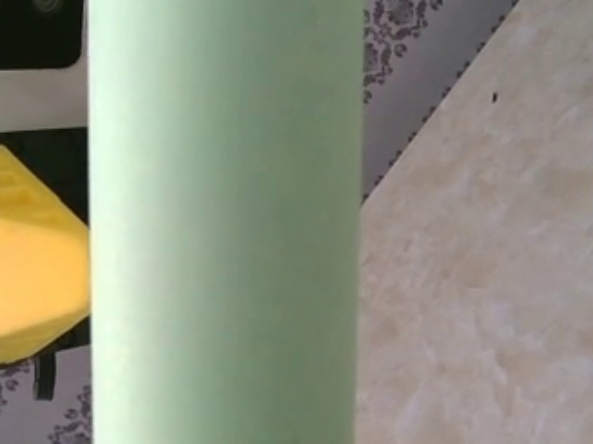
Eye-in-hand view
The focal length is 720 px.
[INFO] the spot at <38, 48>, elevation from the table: 359 millimeters.
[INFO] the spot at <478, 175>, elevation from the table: 0 millimeters.
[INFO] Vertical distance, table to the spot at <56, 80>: 350 millimeters.
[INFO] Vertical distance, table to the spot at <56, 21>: 359 millimeters.
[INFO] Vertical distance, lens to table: 369 millimeters.
